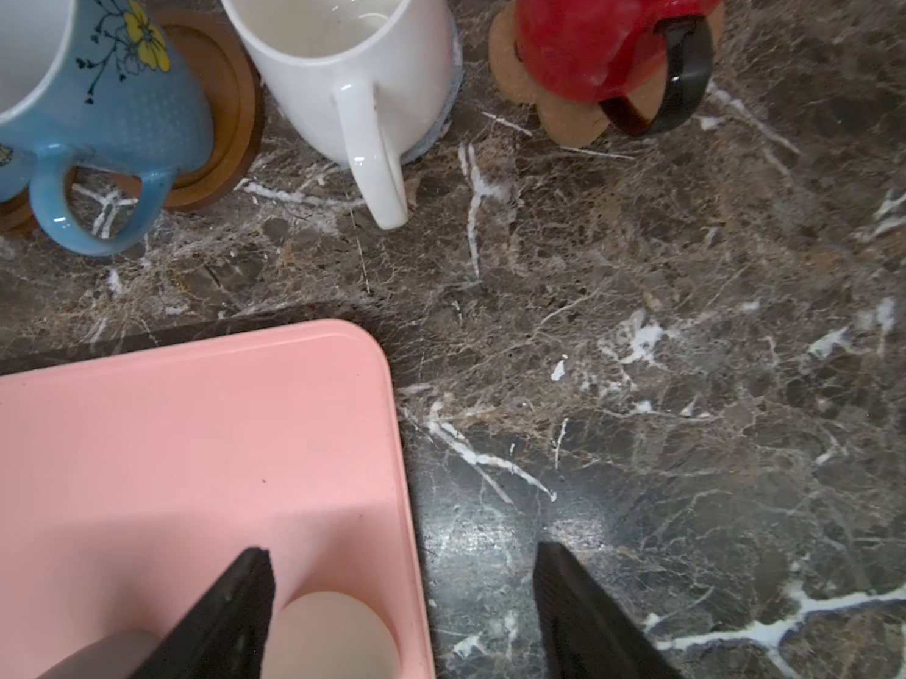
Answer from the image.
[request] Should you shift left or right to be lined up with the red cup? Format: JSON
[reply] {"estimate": "right"}
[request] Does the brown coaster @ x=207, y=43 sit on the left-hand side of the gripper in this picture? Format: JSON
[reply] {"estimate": true}
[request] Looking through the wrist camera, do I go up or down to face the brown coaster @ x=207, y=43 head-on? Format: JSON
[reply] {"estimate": "up"}
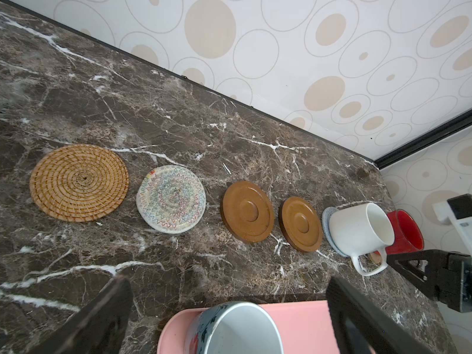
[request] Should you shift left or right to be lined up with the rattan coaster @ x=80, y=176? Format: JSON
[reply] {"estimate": "left"}
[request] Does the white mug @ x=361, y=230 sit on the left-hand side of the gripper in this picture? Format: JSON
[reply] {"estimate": false}
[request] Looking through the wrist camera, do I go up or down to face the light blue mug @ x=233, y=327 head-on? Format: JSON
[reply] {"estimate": "down"}
